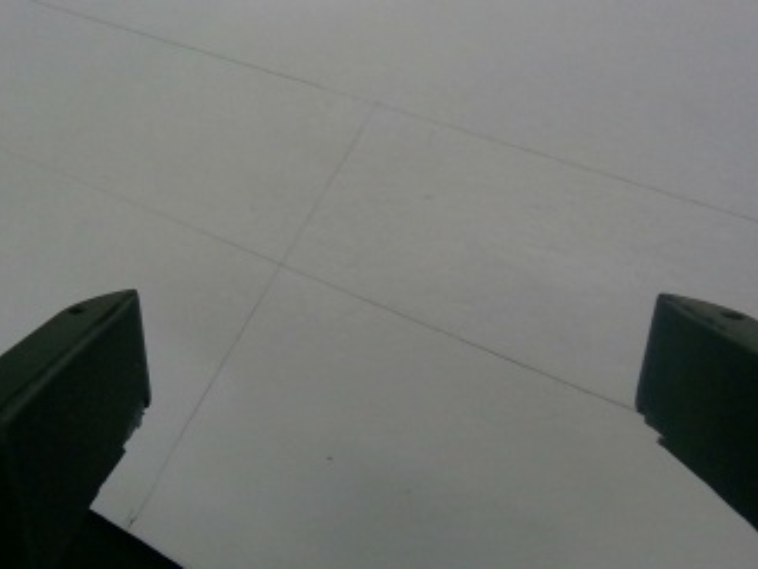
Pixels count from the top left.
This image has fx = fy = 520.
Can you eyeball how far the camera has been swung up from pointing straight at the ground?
Approx. 25 degrees

